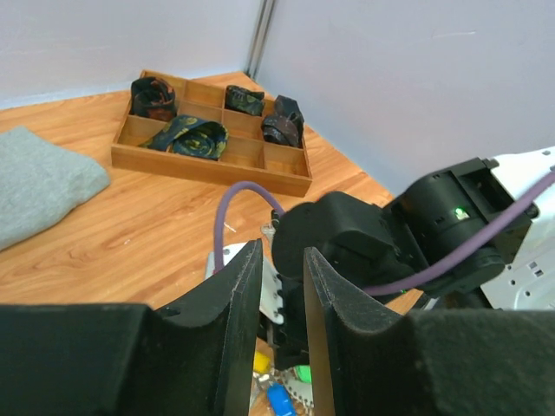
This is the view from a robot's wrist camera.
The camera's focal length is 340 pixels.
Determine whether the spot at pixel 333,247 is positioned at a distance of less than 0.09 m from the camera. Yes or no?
No
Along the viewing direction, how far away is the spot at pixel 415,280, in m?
0.232 m
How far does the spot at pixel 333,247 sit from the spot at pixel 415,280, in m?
0.065 m
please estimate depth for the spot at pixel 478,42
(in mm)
600 mm
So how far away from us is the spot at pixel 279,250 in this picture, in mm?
248 mm
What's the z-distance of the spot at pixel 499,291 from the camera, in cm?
40.1 cm
